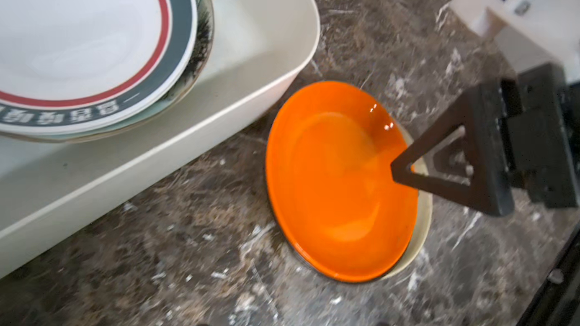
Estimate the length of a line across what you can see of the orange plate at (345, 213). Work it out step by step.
Physical span ~ 15.2 cm
Edge pixels: (316, 83), (364, 280)
Apparent span = sqrt((364 - 316)**2 + (280 - 83)**2) = 203 px
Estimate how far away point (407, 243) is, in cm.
23.3
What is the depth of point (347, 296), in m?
0.237
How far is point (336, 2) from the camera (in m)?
0.313
